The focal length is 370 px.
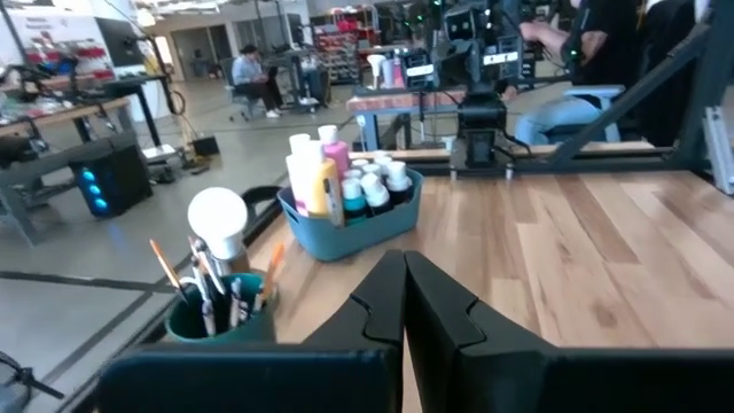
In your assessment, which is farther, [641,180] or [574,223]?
[641,180]

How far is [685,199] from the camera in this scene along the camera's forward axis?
57.3cm

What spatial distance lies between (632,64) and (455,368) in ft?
7.235

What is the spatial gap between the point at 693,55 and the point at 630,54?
4.664ft

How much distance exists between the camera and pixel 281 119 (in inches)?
211.65

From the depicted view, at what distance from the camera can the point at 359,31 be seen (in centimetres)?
504.9

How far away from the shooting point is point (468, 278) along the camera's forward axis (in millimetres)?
460

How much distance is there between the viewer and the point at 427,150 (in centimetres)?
91.1

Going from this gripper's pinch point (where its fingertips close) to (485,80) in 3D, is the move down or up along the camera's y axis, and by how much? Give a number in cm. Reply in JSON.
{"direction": "up", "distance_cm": 22.6}

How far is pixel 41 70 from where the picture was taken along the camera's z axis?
10.531 ft

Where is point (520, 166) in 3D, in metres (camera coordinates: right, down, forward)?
(0.299, -0.084, 0.734)

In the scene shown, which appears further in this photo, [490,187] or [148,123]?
[148,123]

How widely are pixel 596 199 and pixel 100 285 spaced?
2528mm

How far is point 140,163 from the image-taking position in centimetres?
340.8

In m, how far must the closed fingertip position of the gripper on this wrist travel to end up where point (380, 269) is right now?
0.020

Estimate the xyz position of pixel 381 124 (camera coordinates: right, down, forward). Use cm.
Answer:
(6.4, -44.4, 194.2)

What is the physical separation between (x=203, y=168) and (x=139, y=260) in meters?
1.890

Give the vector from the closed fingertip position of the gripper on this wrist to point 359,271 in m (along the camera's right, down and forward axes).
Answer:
(-0.023, 0.064, 0.390)

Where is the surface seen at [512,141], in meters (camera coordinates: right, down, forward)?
(0.296, -0.140, 0.767)

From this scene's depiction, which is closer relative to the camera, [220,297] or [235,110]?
[220,297]

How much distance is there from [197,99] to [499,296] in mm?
5513

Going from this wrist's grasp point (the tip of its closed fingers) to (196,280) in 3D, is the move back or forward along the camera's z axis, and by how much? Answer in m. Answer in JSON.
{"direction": "forward", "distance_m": 0.208}

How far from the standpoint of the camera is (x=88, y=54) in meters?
3.361

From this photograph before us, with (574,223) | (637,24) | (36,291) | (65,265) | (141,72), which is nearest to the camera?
(574,223)

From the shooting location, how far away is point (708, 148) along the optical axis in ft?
2.031

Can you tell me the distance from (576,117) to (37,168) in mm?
3817

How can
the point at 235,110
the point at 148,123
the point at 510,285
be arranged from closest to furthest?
the point at 510,285 < the point at 148,123 < the point at 235,110
